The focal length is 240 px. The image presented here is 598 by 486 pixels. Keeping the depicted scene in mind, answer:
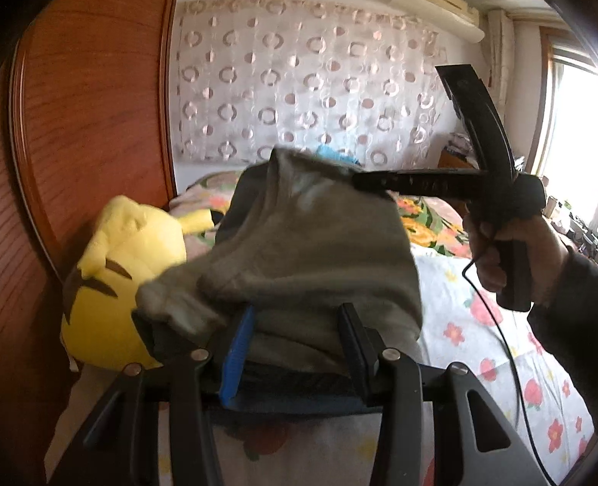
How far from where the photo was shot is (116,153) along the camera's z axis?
520 millimetres

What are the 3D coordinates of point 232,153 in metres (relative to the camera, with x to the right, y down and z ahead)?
(-0.541, -0.739, 1.775)

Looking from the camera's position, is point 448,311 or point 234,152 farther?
point 234,152

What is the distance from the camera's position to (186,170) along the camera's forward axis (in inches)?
71.68

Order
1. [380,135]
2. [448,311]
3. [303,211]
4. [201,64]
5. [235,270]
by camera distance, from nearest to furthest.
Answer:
[235,270], [303,211], [448,311], [201,64], [380,135]

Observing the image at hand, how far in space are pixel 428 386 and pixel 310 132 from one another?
191.0 cm

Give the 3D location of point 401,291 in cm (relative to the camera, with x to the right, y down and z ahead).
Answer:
(6.0, 2.8, 12.6)

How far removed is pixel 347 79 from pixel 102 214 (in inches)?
71.12

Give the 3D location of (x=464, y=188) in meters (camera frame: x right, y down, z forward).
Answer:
(0.116, -0.039, 0.132)

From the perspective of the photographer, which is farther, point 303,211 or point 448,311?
point 448,311

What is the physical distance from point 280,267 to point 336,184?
0.387 feet

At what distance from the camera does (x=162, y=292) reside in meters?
0.10

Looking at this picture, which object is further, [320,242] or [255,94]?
[255,94]

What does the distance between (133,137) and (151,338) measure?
79.5cm

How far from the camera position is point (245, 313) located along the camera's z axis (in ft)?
0.34

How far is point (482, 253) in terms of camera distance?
6.02 inches

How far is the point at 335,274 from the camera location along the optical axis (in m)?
0.13

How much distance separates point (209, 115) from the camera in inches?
61.65

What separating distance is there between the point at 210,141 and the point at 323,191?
1.84 m

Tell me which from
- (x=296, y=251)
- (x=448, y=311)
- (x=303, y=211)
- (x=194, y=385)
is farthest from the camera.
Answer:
(x=448, y=311)

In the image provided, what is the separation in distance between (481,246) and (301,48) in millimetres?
1845

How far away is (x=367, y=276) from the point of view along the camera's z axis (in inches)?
5.09

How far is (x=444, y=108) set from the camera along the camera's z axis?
5.018 feet
